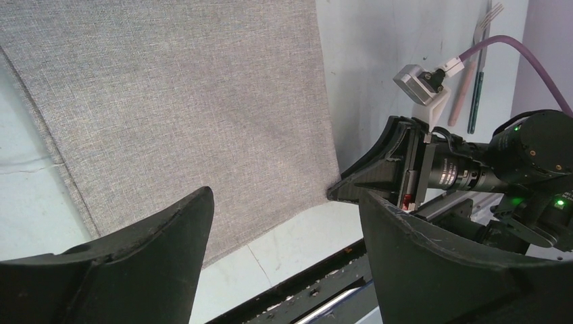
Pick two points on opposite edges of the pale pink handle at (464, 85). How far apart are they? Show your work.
Actual span ≈ 12.0 cm
Edges: (451, 125), (473, 59)
Apparent span = √((473 − 451)² + (125 − 59)²) = 70 px
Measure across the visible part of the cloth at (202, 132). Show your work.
Actual span ≈ 27.1 cm
Edges: (40, 132), (331, 132)
Apparent span = 331 − 40 = 291 px
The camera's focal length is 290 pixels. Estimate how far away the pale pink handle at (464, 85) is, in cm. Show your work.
Depth = focal length × actual span / apparent span = 290 × 12.0 / 70 = 49.7 cm
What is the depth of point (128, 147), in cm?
23.3
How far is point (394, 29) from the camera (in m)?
0.381
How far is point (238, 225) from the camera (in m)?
0.307
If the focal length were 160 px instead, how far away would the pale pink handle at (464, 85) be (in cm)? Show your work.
Depth = focal length × actual span / apparent span = 160 × 12.0 / 70 = 27.4 cm
